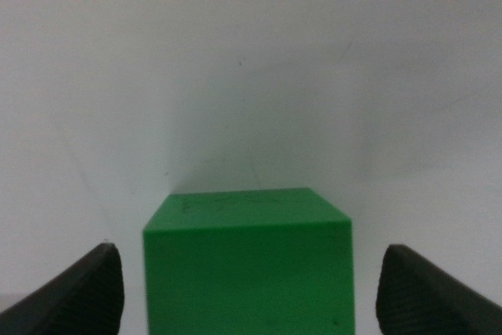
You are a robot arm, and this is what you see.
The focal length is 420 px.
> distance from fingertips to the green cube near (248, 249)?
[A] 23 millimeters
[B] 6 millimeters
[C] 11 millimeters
[A] 23 millimeters
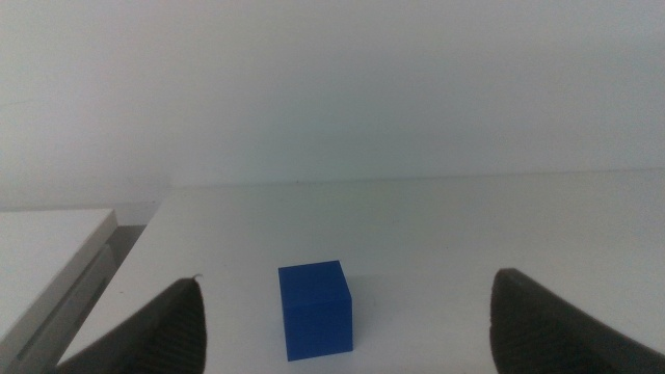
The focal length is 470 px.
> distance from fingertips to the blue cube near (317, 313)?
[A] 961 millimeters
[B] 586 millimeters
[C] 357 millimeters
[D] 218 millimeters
[D] 218 millimeters
